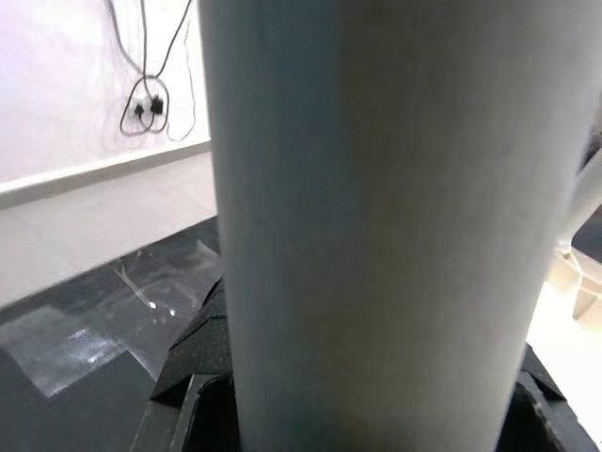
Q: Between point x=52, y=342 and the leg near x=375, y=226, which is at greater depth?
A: Point x=52, y=342
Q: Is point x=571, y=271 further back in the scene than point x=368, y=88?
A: Yes
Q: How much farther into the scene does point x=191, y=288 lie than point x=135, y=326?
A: 3.8 cm
